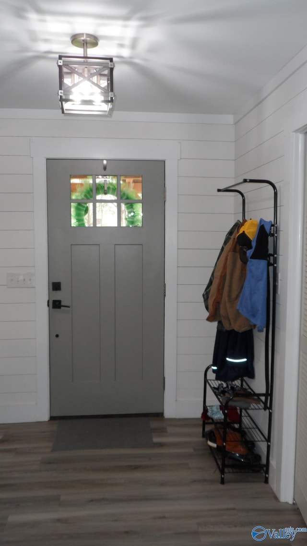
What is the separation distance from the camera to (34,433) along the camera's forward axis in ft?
11.6

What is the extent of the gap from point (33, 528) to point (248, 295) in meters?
1.77

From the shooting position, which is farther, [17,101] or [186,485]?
[17,101]

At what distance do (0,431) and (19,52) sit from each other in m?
2.76

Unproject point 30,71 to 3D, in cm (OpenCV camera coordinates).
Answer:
(-75, -123, 275)

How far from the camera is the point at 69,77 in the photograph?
2180 mm

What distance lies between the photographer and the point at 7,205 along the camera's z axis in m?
3.64

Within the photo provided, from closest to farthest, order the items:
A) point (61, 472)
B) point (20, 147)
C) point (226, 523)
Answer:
point (226, 523), point (61, 472), point (20, 147)

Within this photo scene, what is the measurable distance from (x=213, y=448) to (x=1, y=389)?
1.78 metres

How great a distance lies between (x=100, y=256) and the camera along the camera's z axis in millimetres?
3750

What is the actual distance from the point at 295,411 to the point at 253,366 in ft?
2.02

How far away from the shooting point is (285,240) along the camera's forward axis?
263 cm

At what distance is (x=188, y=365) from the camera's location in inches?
152

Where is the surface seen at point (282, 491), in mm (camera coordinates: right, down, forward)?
(769, 1298, 2680)

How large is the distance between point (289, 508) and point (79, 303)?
6.98 feet

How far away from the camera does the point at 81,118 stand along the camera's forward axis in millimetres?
3646

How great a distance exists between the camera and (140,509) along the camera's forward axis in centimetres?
259

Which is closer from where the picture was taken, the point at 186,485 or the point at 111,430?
the point at 186,485

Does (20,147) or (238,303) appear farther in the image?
(20,147)

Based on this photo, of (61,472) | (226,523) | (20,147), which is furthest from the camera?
(20,147)

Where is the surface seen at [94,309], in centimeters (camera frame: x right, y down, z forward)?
(-49, 30, 377)

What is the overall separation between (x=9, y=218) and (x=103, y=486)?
7.01 feet

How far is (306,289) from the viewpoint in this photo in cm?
252
